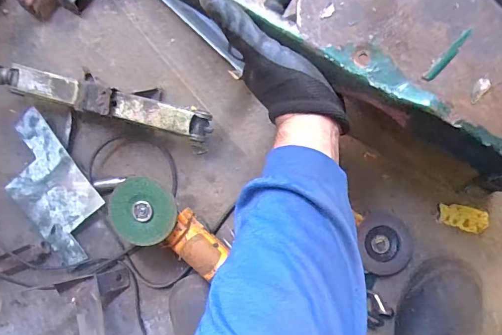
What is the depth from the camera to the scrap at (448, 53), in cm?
30.1
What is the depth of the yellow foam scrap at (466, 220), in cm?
54.7
